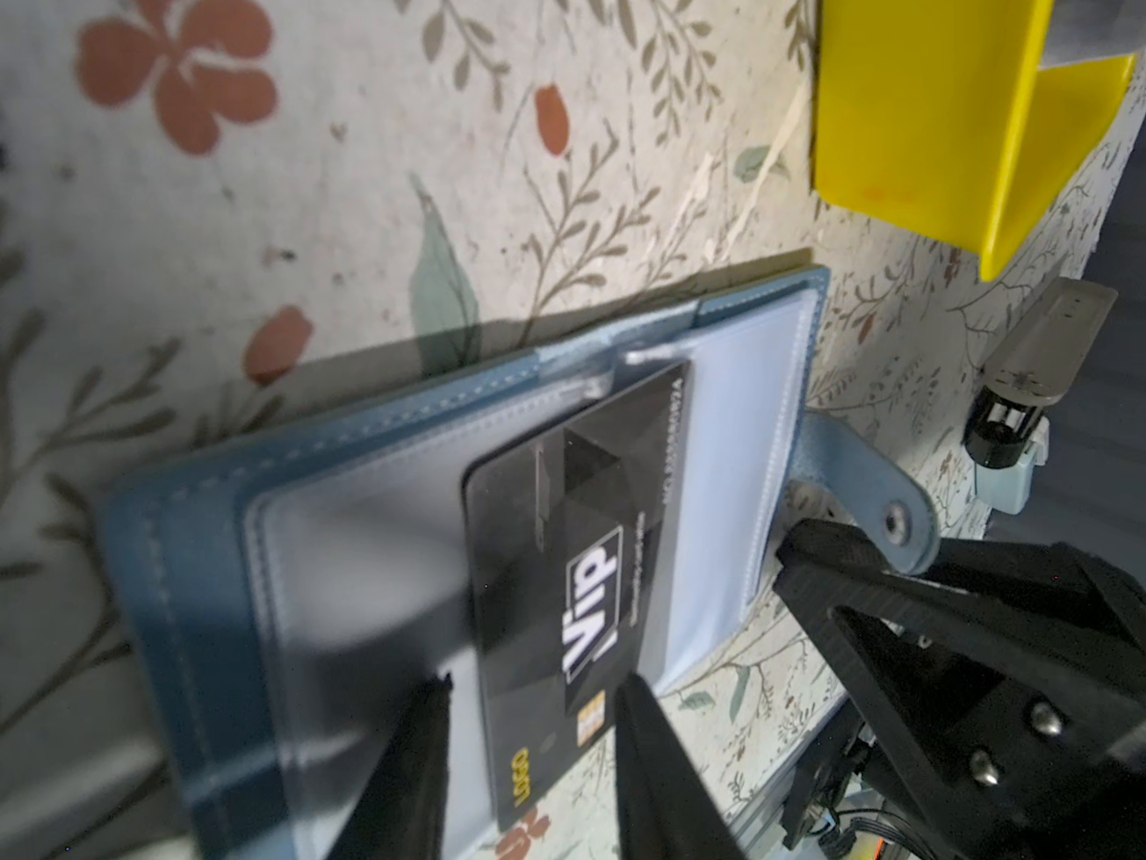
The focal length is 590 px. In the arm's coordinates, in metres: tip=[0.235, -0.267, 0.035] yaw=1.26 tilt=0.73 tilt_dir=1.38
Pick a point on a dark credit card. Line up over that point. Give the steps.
Dark credit card: pixel (565, 502)
Spot straight below the gripper: (496, 678)
Error right in the image ≈ 0.016 m
Error up in the image ≈ 0.025 m
Image right, in the arm's axes = (cos(yaw), sin(yaw)) = (cos(1.26), sin(1.26)) = (0.306, 0.952)
Image up, in the arm's axes = (-sin(yaw), cos(yaw)) = (-0.952, 0.306)
Move = error right × image right + error up × image up = 0.016 × (0.306, 0.952) + 0.025 × (-0.952, 0.306) = (-0.019, 0.023) m
Goal = tip + move = (0.235, -0.267) + (-0.019, 0.023) = (0.216, -0.244) m
Distance to move = √((-0.019)² + 0.023²) = 0.030 m
Lined up before the move (within 0.02 m)? 0.030 ≥ 0.02, so no
